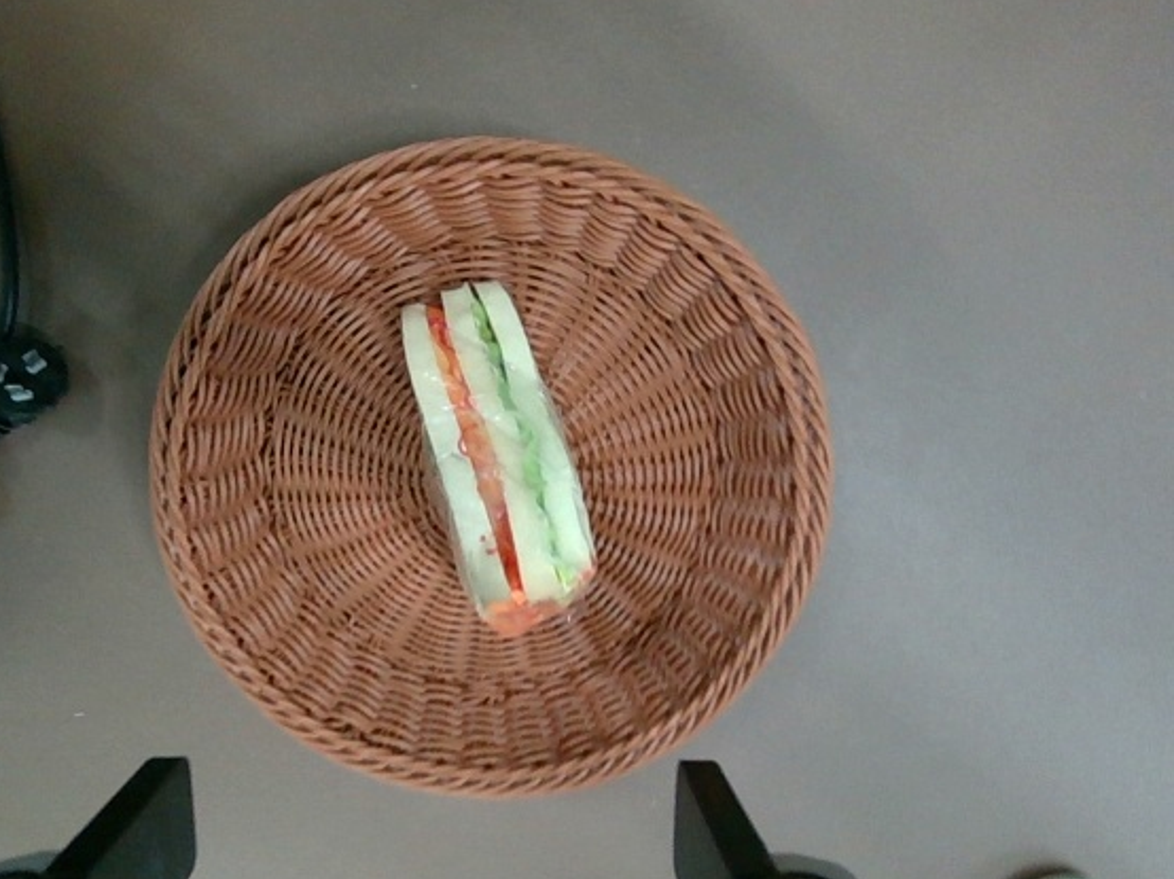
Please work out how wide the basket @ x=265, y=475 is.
291 mm
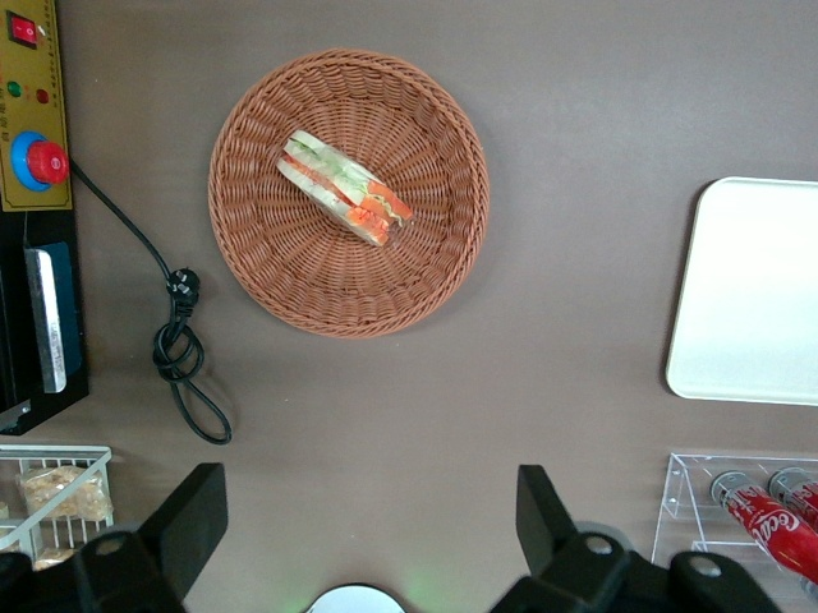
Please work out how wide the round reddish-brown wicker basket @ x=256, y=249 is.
292 mm
